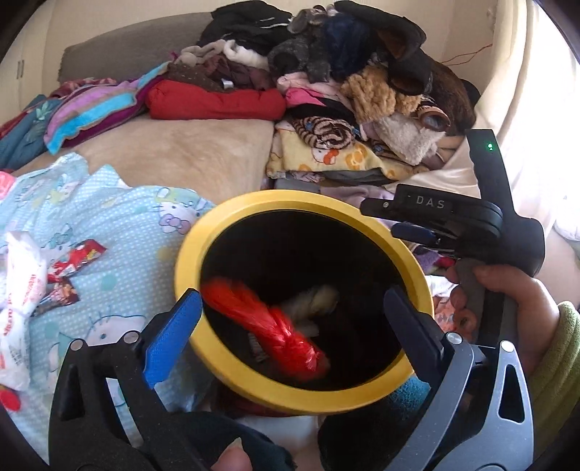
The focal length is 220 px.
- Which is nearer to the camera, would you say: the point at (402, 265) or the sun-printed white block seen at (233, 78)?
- This photo doesn't show any sun-printed white block.
- Is a crumpled red plastic bag visible?
- Yes.
- The point at (263, 48) and the point at (222, 322): which of them is farther from the lens?
- That's the point at (263, 48).
- Which of these is closer to the viewer: the point at (442, 149) or the point at (228, 364)?
- It's the point at (228, 364).
- what depth is the light-blue cartoon-print cloth seen at (126, 225) at
Roughly is fine.
- The light-blue cartoon-print cloth seen at (126, 225) sits about 9 inches away.
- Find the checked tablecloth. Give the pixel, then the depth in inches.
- This photo doesn't show any checked tablecloth.
